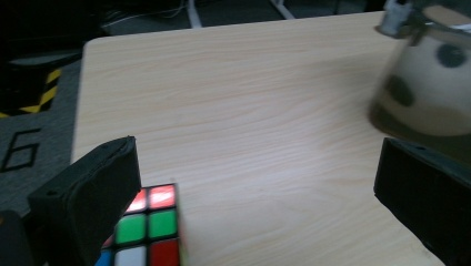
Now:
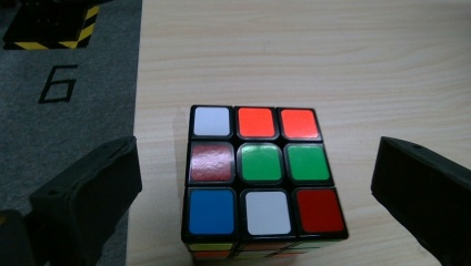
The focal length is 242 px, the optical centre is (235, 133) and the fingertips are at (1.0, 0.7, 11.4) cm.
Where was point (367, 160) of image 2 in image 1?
[249, 202]
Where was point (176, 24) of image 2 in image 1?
[107, 110]
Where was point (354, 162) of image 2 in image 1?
[239, 205]
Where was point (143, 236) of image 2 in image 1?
out of view
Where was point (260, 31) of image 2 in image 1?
[174, 107]
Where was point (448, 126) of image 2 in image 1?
[312, 165]
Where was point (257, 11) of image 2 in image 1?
[173, 89]
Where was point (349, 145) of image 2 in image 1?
[235, 193]
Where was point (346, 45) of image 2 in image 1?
[242, 109]
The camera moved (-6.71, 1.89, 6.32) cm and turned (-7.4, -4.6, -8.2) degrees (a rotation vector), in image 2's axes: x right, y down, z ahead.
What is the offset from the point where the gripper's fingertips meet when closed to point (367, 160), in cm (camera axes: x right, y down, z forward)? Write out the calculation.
Match in image 1: (249, 202)
Lens distortion: small
With the camera's turn undone = (249, 202) rotated by (7.4, 4.6, 8.2) degrees = (260, 172)
Disparity in x = 260 - 367 = -107 px
Pixels from centre = 260 - 235 = 25 px
Depth = (focal length * move right - pixels from centre * move ahead) / disparity = (242 * (-6.71) - 25 * 6.32) / (-107) = (-1623.82 - 158) / (-107) = -1781.82 / (-107) = 16.7 cm
Right of the camera = (x - centre x) * depth / focal length = (367 - 235) * 16.7 / 242 = 9.1 cm
Down from the camera = (y - centre y) * depth / focal length = (160 - 133) * 16.7 / 242 = 1.9 cm
From the fingertips = (right, down, depth) - fingertips = (9.1, 1.9, 16.7) - (1.0, 0.7, 11.4) = (8.1, 1.2, 5.3) cm
Between the fingers? no
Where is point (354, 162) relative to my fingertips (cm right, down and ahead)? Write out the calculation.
Match in image 1: (239, 205)
Lens distortion: small
With the camera's turn undone = (239, 205) rotated by (7.4, 4.6, 8.2) degrees = (250, 174)
Disparity in x = 250 - 354 = -104 px
Pixels from centre = 250 - 235 = 15 px
Depth = (focal length * move right - pixels from centre * move ahead) / disparity = (242 * (-6.71) - 15 * 6.32) / (-104) = (-1623.82 - 94.8) / (-104) = -1718.62 / (-104) = 16.5 cm
Right of the camera = (x - centre x) * depth / focal length = (354 - 235) * 16.5 / 242 = 8.1 cm
Down from the camera = (y - centre y) * depth / focal length = (162 - 133) * 16.5 / 242 = 2.0 cm
From the fingertips = (right, down, depth) - fingertips = (8.1, 2.0, 16.5) - (1.0, 0.7, 11.4) = (7.1, 1.3, 5.1) cm
Between the fingers? no
